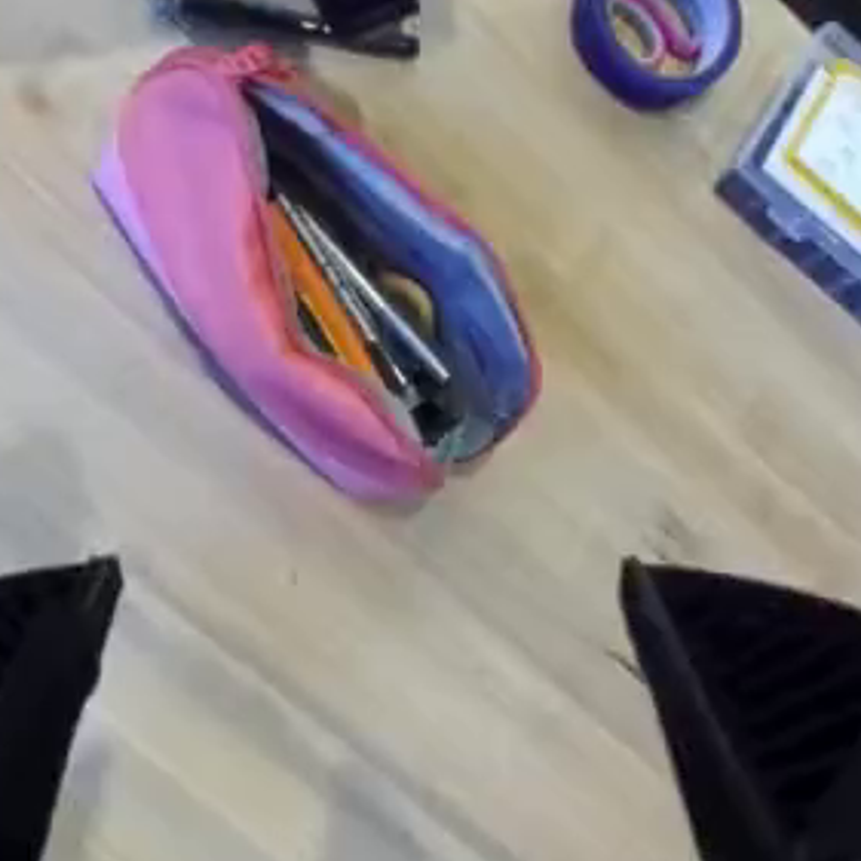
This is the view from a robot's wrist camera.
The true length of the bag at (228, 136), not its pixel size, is 8.8 inches.
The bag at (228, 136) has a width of 4.9 inches.
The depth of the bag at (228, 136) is 17.8 inches.
